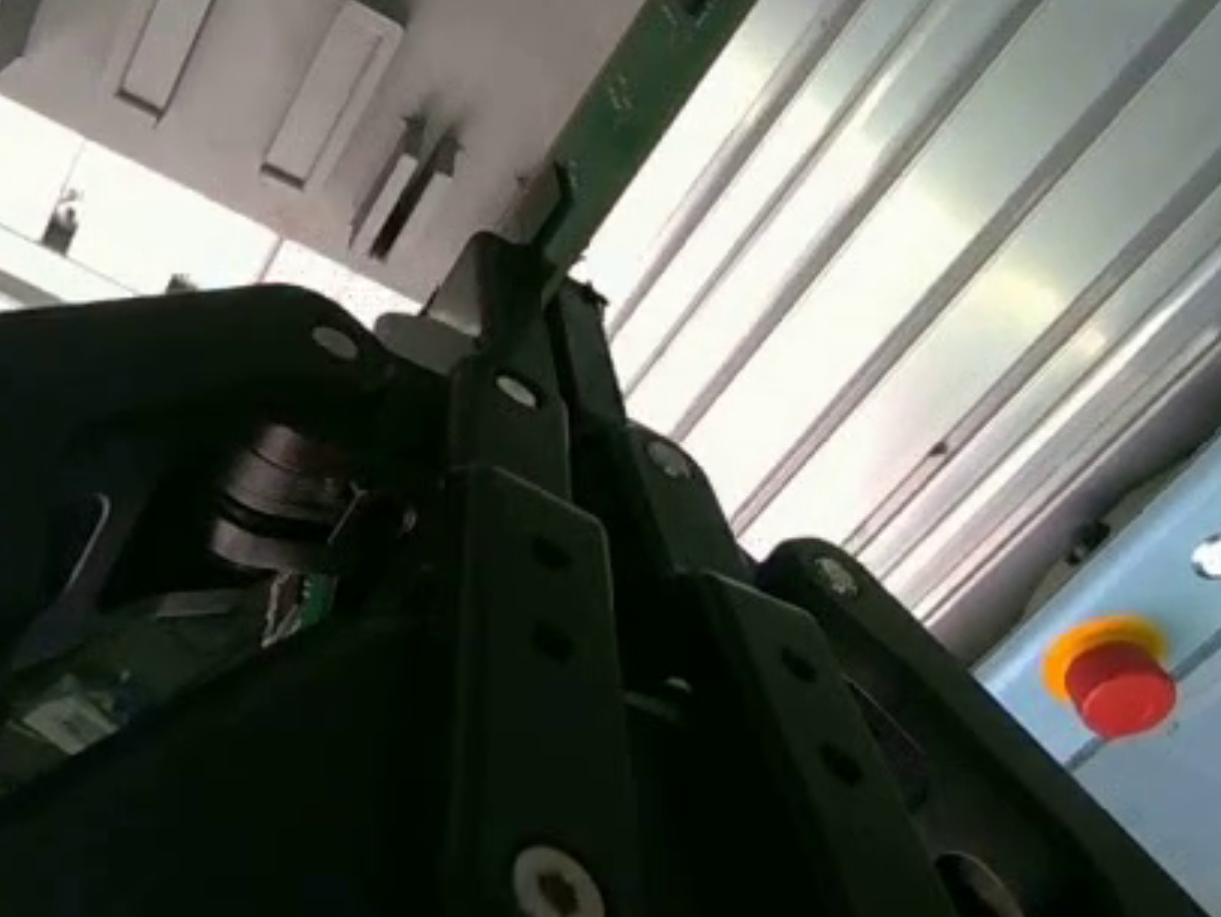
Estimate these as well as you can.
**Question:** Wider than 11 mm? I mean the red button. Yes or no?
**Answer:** yes

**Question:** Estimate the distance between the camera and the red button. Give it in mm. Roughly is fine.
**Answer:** 357 mm

